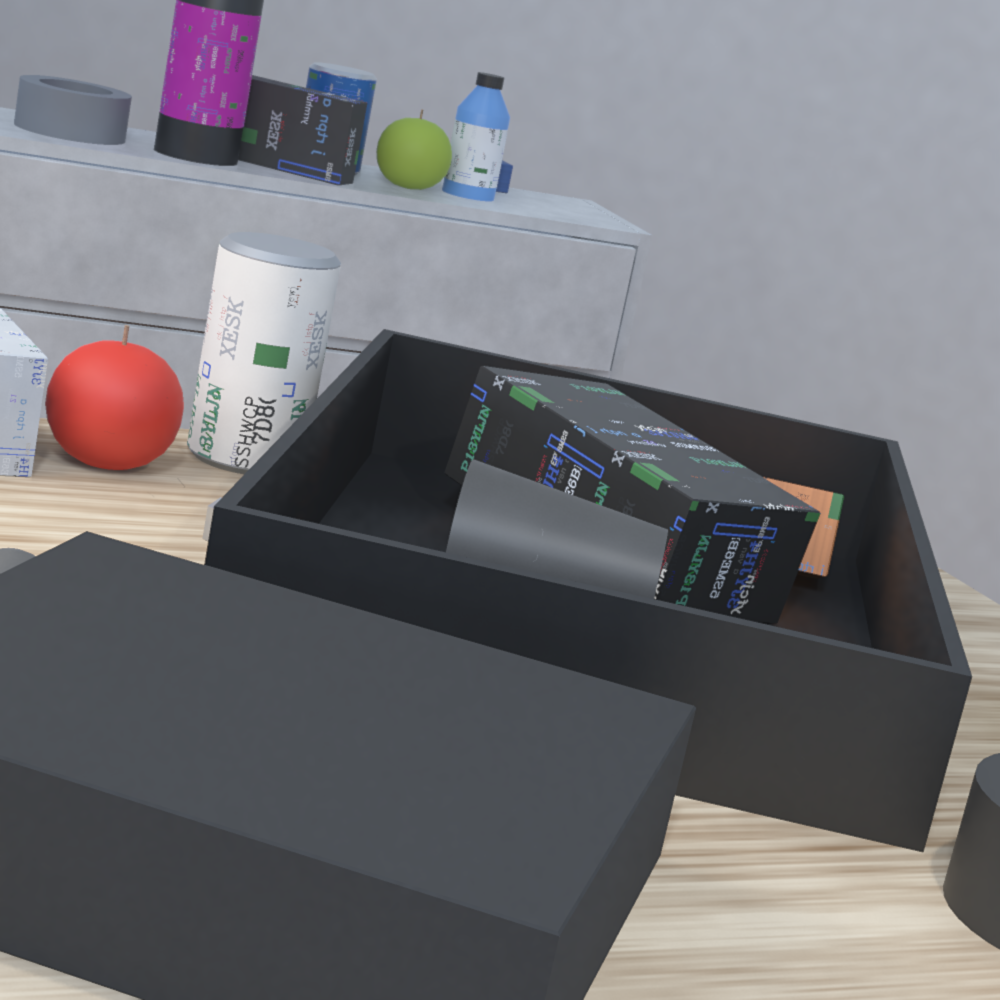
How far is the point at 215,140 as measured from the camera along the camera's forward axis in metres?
2.14

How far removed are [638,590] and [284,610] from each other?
0.20 m

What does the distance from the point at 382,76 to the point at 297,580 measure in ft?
9.75

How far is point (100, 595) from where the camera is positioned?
0.74 metres

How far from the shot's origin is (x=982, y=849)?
2.476 feet

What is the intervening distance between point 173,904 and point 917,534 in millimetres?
502

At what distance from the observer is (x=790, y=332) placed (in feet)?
11.19

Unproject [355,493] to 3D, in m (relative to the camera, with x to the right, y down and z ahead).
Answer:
(-0.078, -0.004, 1.125)

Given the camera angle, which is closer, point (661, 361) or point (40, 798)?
point (40, 798)

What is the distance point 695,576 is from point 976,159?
7.836 feet

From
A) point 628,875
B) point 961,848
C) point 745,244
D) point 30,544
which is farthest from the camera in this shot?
point 745,244

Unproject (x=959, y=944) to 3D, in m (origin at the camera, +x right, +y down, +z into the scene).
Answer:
(0.164, 0.159, 0.744)

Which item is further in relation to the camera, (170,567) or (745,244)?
(745,244)

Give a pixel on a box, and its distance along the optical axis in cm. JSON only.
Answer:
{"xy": [647, 478], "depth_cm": 99.7}

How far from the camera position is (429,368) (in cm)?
119.4

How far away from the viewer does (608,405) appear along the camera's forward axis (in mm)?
1104

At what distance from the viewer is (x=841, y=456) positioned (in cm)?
118.0

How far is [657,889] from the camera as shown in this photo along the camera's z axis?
73.9 cm
